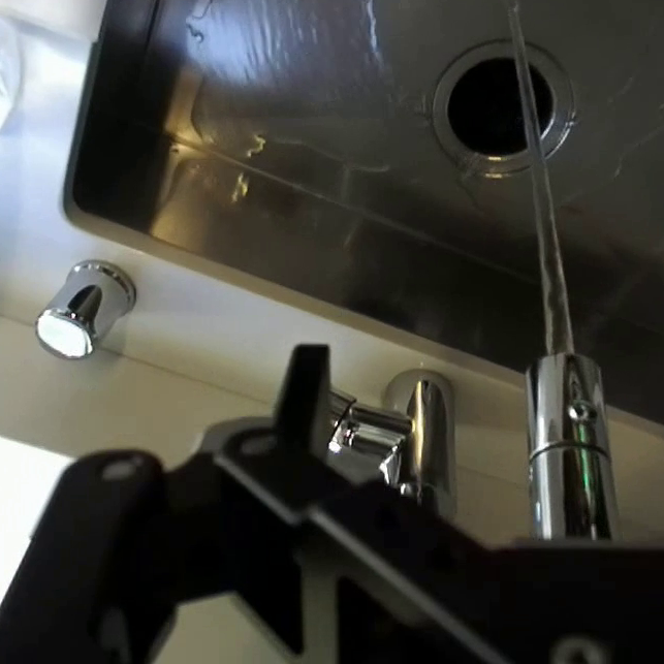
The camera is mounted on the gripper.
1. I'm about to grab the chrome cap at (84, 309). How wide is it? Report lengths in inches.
1.6 in
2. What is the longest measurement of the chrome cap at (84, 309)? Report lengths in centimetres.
7.3 cm
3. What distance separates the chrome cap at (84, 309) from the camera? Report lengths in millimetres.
490 mm
